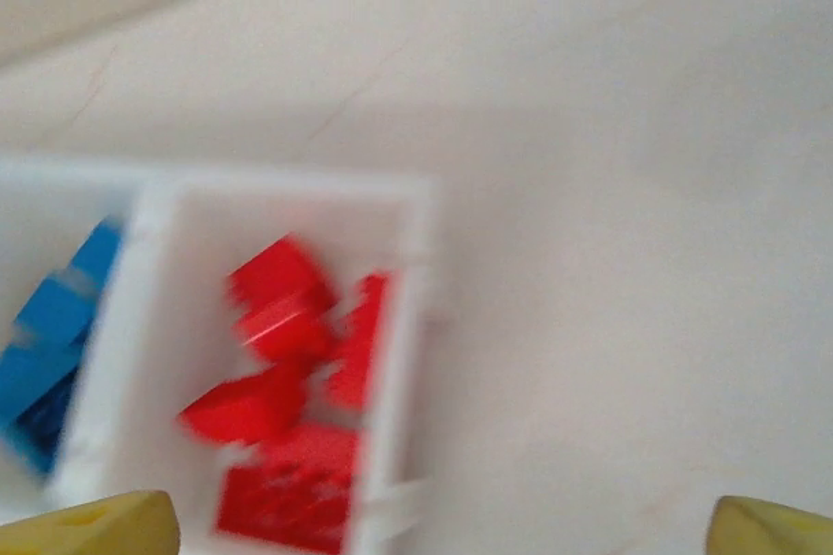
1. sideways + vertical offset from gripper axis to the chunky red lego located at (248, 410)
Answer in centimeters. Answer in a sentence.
Move the gripper 8.1 cm to the left and 5.9 cm down.
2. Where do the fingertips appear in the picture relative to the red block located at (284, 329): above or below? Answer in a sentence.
The fingertips appear below the red block located at (284, 329) in the picture.
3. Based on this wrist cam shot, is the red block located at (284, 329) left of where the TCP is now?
Yes
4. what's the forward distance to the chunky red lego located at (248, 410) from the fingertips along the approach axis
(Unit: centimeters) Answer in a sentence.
For the fingertips to be even with the chunky red lego located at (248, 410), the arm must advance 11.6 cm.
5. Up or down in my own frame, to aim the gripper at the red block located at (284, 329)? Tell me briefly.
The gripper should go down.
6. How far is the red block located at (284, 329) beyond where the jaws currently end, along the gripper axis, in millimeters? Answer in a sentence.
In the pointing direction, the distance still to close between the jaws and the red block located at (284, 329) is 150 mm.
